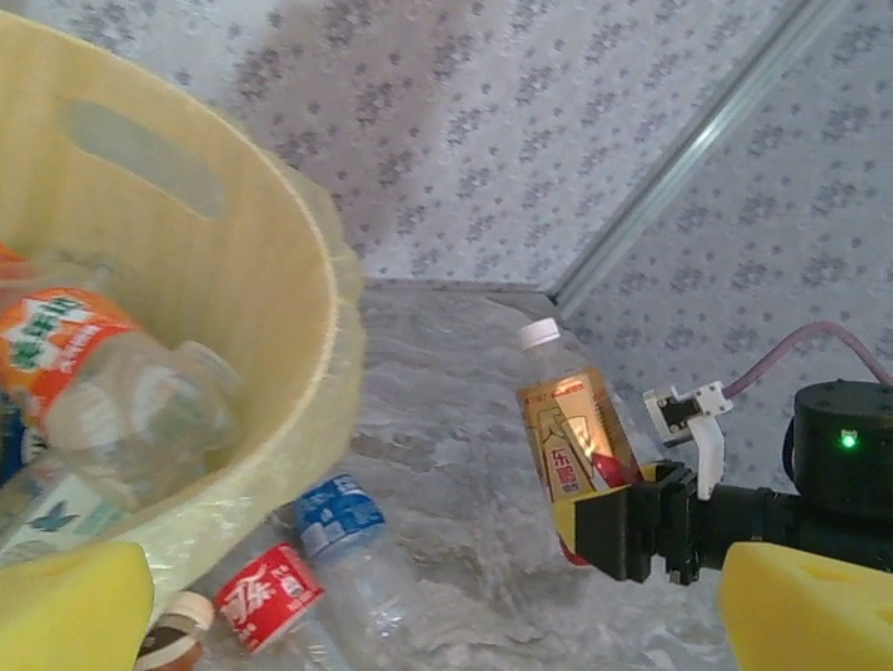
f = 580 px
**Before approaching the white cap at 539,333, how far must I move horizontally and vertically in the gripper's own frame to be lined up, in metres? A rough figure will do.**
right by 0.08 metres, down by 0.10 metres

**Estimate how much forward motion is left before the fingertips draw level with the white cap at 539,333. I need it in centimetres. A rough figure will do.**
about 33 centimetres

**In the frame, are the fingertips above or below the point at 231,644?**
above

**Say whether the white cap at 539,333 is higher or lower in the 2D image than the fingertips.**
higher

